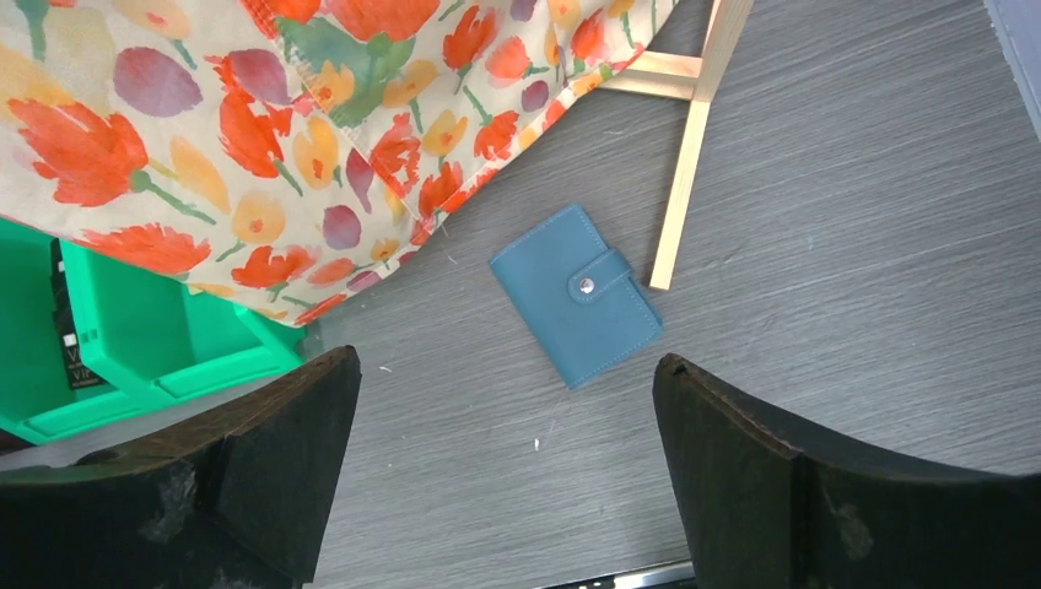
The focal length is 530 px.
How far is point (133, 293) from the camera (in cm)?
38.0
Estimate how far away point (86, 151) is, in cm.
15.1
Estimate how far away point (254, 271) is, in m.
0.230
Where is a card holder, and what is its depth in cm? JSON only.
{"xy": [575, 309], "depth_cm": 34.3}
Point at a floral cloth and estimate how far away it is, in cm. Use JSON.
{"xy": [246, 123], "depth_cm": 18.7}
